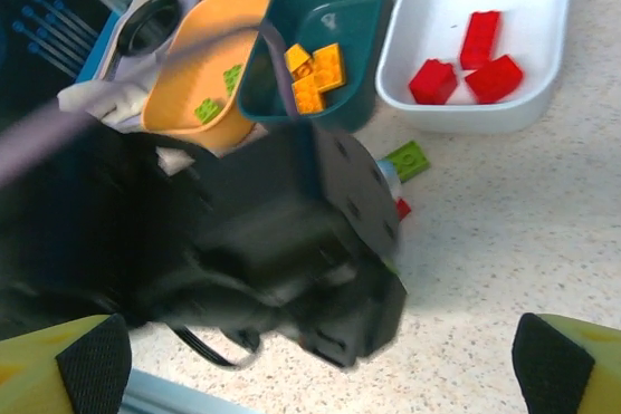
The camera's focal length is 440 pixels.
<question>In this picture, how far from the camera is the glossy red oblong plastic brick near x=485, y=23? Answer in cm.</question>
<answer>Approx. 45.9 centimetres.</answer>
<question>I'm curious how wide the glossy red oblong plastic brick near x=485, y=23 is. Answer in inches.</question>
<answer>Approx. 1.3 inches.</answer>
